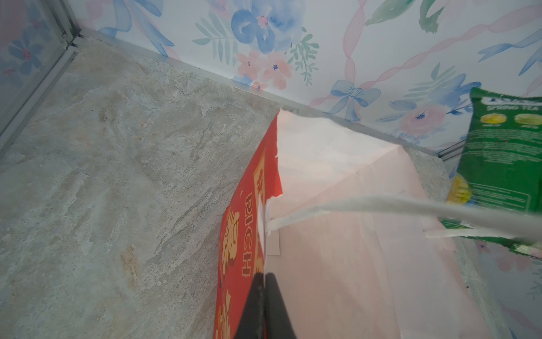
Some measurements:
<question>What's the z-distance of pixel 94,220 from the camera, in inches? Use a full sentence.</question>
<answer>The depth of pixel 94,220 is 11.1 inches.</answer>
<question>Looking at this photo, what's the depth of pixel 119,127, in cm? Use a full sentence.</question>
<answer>The camera is separated from pixel 119,127 by 34.6 centimetres.</answer>
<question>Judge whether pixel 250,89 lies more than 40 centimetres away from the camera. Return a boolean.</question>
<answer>True</answer>
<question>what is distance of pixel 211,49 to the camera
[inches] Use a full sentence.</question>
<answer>Looking through the camera, pixel 211,49 is about 17.7 inches away.</answer>
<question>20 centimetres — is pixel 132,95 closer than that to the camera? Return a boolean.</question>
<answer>False</answer>
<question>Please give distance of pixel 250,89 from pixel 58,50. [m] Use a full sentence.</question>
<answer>Pixel 58,50 lies at a distance from pixel 250,89 of about 0.399 metres.</answer>
